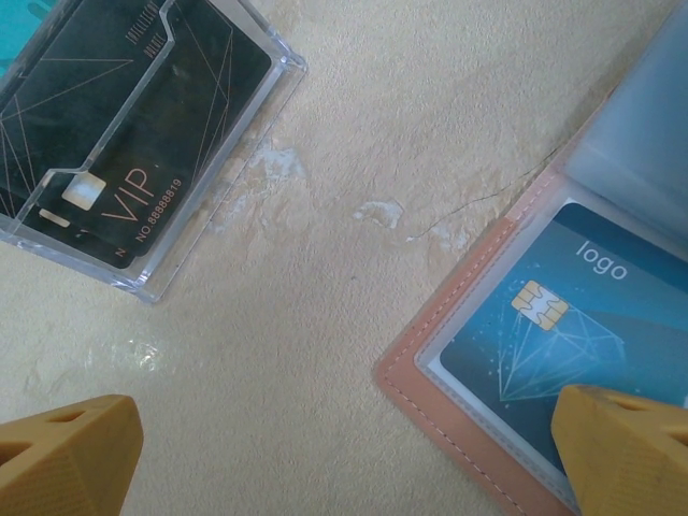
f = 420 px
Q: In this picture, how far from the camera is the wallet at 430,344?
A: 115 mm
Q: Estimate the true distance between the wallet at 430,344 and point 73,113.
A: 123 mm
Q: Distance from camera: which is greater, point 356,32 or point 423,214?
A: point 356,32
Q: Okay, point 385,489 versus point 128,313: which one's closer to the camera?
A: point 385,489
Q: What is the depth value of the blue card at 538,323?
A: 103 mm
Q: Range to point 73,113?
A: 122 mm
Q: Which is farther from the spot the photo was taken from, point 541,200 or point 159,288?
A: point 159,288
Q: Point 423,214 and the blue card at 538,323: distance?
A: 45 mm
